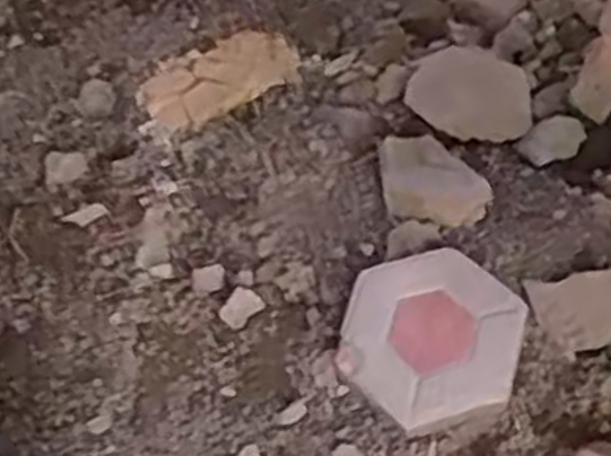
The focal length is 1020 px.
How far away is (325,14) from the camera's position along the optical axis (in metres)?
1.590

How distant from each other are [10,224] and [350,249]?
1.558 feet

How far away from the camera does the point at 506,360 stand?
1.105 metres

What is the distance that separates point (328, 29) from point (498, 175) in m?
0.401

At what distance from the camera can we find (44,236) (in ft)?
4.625

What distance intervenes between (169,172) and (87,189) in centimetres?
11.3

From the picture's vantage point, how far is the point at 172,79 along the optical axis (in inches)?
60.64

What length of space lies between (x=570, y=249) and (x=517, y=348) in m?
0.171

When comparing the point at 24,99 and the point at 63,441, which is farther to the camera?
the point at 24,99

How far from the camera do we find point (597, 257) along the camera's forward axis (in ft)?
3.969

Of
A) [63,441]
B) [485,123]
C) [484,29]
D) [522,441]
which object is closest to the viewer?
[522,441]

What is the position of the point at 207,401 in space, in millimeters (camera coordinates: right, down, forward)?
(-114, 204, 1196)

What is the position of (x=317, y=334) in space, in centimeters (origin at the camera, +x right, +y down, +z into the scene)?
(1.5, 12.8, 122.5)

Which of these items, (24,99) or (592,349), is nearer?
(592,349)

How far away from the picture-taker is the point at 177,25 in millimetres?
1628

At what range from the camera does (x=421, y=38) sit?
1543 mm

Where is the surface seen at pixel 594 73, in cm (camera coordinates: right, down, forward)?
(38.9, -20.9, 136.2)

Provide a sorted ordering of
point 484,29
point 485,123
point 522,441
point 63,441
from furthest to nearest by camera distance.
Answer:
point 484,29 → point 485,123 → point 63,441 → point 522,441

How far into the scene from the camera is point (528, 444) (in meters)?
1.086

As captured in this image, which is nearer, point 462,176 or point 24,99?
point 462,176

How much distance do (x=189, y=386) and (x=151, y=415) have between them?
0.055 m

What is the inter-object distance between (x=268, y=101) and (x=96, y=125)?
0.247 m

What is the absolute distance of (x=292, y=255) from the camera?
51.61 inches
